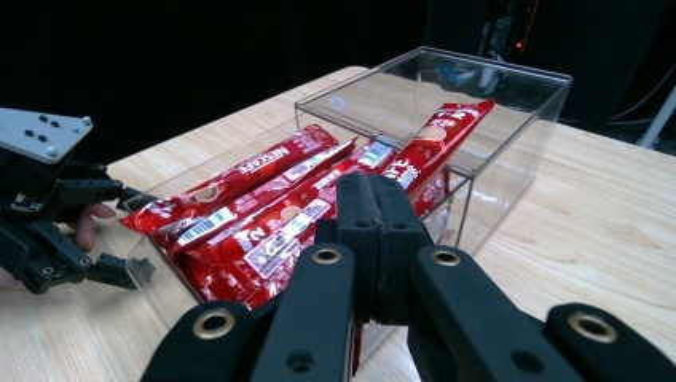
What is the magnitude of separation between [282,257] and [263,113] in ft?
1.298

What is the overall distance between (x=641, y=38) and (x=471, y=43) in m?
0.551

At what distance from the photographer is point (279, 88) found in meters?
1.230

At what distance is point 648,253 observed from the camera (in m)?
0.285

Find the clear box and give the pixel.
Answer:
(510, 102)

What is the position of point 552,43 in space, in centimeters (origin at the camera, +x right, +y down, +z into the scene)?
(93.4, -63.9, 149.3)

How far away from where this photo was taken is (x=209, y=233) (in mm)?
193

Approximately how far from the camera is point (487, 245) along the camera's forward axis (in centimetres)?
30.0

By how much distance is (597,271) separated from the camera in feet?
0.897

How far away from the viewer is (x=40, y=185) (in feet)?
0.776

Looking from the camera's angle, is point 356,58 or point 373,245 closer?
point 373,245

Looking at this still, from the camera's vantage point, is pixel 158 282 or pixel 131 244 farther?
pixel 131 244

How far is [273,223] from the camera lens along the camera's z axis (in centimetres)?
18.1

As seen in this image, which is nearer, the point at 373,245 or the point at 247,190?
the point at 373,245

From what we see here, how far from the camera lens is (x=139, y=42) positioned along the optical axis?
33.20 inches

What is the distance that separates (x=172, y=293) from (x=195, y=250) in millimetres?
25

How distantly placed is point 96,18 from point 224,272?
0.886 meters

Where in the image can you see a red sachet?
(434,147)

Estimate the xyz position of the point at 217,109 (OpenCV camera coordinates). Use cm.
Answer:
(-37.6, -25.7, 108.7)
